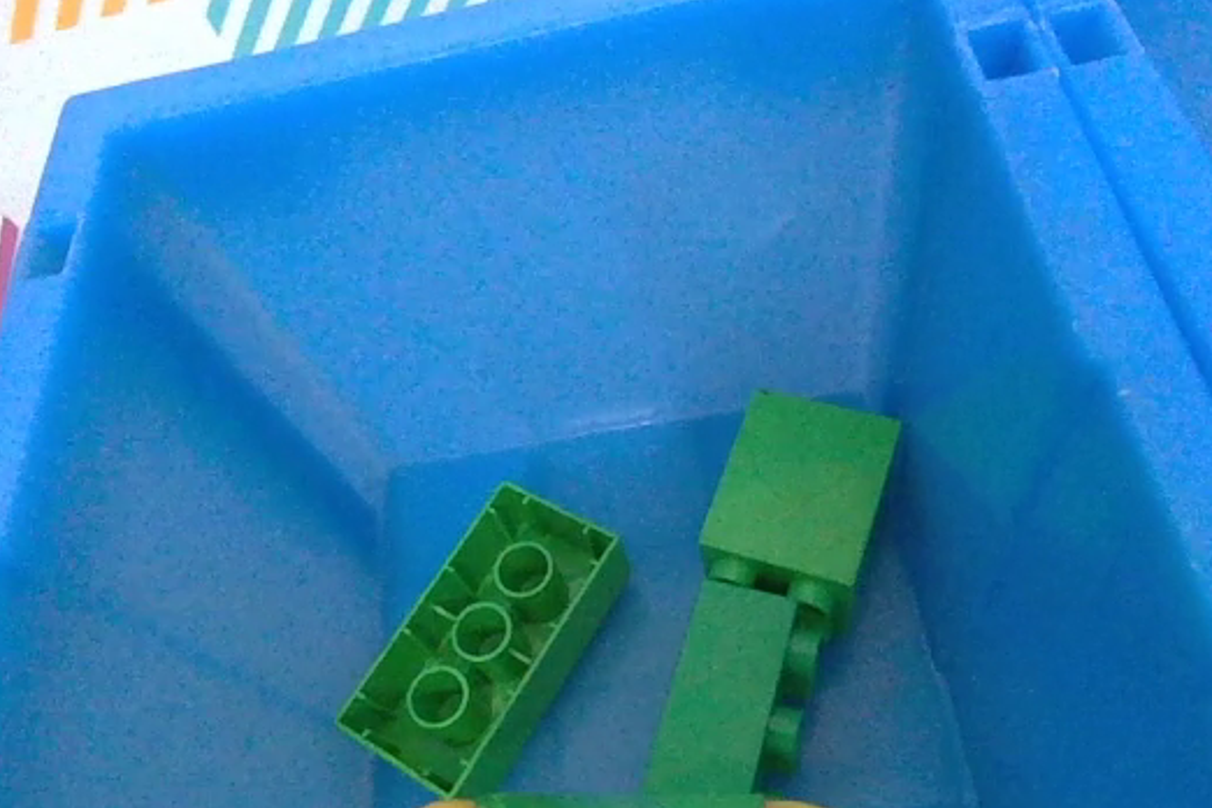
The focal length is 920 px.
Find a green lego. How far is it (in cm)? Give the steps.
Location: (451, 704)
Endpoints: (405, 770), (580, 518)
Size in pixels = sqrt((580 - 405)**2 + (770 - 518)**2) = 307 px
Real size ~ 6.4 cm
Depth = focal length * real size / size in pixels = 920 * 6.4 / 307 = 19.2 cm
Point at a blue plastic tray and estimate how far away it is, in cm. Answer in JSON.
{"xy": [351, 282], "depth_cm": 18.1}
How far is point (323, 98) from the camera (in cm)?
14.7
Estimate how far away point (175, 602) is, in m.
0.146
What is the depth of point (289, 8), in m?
0.236
